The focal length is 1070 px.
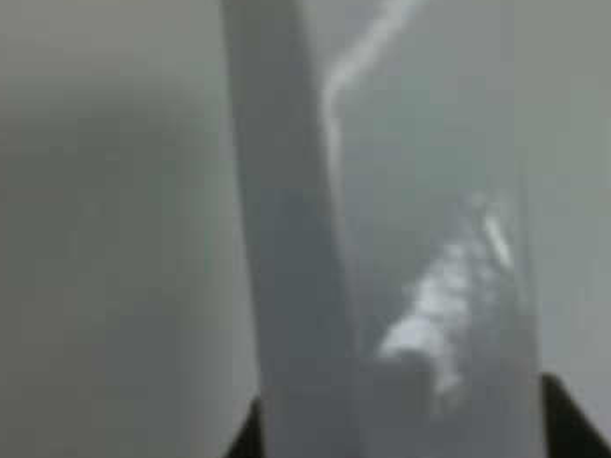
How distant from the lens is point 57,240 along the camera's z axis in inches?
9.22

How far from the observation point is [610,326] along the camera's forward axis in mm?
230

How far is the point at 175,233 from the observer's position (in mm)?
233

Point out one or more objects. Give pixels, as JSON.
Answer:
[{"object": "box", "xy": [368, 143]}]

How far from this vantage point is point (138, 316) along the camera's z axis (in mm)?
231

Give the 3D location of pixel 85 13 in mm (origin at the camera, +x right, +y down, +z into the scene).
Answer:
(-49, -48, 241)

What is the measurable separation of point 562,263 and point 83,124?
109 millimetres

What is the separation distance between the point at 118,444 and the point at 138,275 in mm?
34

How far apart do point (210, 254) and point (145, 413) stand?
0.035 m

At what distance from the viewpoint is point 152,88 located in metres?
0.238

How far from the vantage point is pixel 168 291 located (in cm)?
23.2

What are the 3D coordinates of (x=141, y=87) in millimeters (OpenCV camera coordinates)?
(-36, -31, 238)

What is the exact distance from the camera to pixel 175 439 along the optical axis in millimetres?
228

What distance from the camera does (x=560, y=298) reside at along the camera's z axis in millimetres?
231
